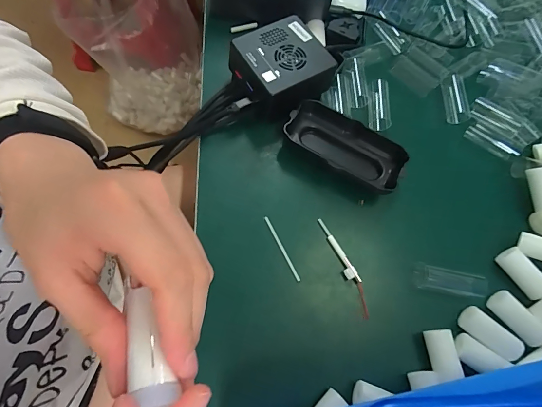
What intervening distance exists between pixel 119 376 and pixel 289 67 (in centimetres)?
26.6

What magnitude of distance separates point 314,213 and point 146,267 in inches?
7.91

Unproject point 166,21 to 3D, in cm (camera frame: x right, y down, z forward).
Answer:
(-30.7, -53.3, 95.1)

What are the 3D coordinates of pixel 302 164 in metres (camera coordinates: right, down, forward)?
(0.028, -0.037, 0.313)

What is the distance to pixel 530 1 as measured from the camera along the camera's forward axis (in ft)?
1.381

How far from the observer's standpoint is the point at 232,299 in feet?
0.929

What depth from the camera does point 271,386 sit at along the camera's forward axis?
0.259 m

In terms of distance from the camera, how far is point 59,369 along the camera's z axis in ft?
1.075

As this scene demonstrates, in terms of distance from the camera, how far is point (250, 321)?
0.277m

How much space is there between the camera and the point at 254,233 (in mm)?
300

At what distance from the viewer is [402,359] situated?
0.274 metres

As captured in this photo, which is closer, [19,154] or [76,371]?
[19,154]

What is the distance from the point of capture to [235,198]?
0.308 m

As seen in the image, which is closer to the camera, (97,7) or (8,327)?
(8,327)

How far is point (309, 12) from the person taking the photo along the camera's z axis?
0.360 metres

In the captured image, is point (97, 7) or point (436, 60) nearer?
point (436, 60)

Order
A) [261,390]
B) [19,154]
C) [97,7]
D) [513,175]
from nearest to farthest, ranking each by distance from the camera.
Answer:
[19,154]
[261,390]
[513,175]
[97,7]

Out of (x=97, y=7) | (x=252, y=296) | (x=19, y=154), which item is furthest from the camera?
(x=97, y=7)

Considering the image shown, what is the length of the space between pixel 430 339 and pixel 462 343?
0.085 feet

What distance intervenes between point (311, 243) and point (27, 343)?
26.0cm

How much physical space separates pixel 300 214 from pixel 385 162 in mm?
96

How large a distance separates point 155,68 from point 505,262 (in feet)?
3.594

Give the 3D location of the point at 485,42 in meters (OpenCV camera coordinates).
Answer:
(0.253, -0.191, 0.403)
